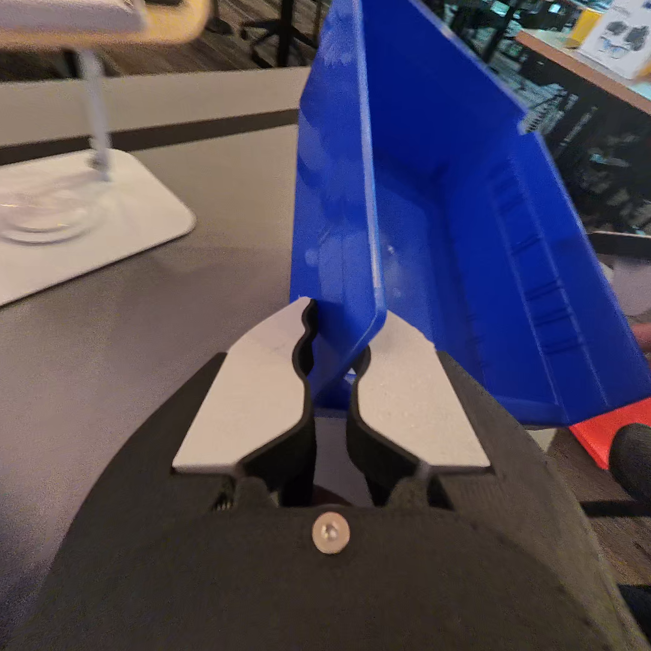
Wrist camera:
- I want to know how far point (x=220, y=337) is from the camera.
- That's 27.9 centimetres.
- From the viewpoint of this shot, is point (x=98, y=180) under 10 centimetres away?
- Nope
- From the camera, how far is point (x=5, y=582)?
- It's roughly 17.2 centimetres from the lens.
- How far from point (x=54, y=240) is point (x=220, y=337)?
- Roughly 17.8 centimetres in a straight line.
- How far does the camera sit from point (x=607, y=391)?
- 19.1 centimetres from the camera.
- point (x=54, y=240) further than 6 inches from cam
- Yep
